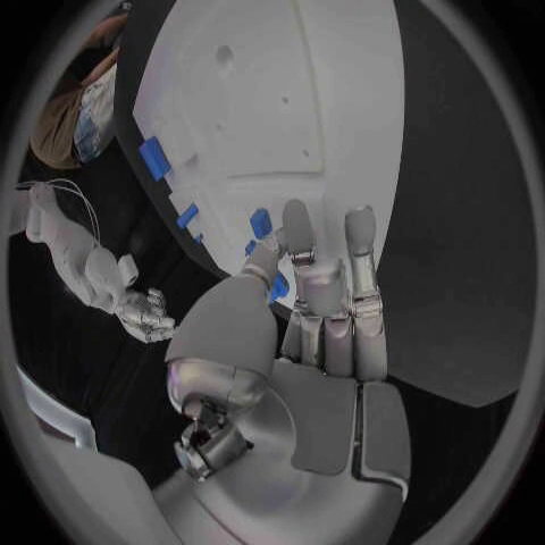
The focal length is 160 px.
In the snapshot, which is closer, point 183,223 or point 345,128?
point 345,128

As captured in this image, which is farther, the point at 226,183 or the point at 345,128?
the point at 226,183

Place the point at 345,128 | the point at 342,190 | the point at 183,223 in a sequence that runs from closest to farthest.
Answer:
the point at 345,128 < the point at 342,190 < the point at 183,223

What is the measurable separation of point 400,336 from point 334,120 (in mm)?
219

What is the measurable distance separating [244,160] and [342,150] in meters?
0.08

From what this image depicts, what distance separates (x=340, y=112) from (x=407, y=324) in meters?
0.19

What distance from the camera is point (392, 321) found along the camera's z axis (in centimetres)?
16.0

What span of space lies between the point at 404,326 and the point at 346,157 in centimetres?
17.5

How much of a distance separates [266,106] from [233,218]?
13.2 cm

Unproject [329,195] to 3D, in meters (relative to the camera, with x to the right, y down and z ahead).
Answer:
(0.041, -0.047, 0.108)

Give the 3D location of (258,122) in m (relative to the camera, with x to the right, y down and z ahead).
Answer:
(-0.012, -0.086, 0.089)

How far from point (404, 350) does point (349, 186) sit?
21.8 centimetres

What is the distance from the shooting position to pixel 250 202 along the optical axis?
151 millimetres

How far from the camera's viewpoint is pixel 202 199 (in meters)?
0.21

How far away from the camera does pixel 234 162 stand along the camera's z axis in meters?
0.13

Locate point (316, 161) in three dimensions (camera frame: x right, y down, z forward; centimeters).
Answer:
(2.7, -5.9, 9.0)

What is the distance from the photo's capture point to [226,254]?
0.979 ft

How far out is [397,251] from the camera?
103mm

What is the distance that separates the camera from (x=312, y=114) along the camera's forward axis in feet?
0.23

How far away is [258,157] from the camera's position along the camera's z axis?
110 mm

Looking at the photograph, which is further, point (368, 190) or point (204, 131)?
point (204, 131)

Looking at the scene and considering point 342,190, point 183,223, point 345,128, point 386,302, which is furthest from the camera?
point 183,223

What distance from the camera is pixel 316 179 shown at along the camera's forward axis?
4.15 inches
